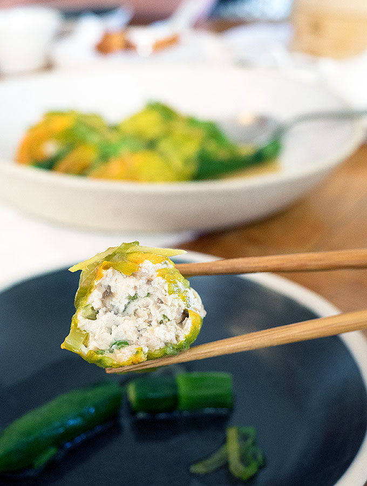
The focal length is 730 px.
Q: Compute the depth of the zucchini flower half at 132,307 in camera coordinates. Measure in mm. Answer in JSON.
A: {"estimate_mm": 225}
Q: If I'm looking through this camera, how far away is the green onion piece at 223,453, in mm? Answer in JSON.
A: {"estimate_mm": 252}
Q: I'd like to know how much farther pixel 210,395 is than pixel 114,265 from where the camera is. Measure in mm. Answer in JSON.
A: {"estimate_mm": 43}
